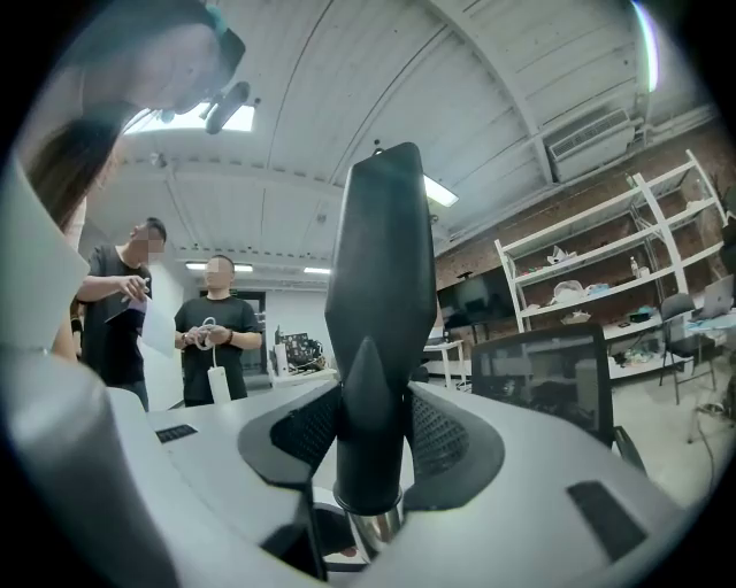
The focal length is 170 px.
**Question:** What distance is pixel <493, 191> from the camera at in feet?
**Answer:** 7.6 ft

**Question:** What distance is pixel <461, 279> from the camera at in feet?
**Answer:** 10.7 ft

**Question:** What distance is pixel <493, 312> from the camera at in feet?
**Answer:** 7.8 ft

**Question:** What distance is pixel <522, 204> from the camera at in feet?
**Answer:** 7.1 ft

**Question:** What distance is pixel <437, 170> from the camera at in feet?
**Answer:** 6.5 ft

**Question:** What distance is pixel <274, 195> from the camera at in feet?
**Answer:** 6.8 ft

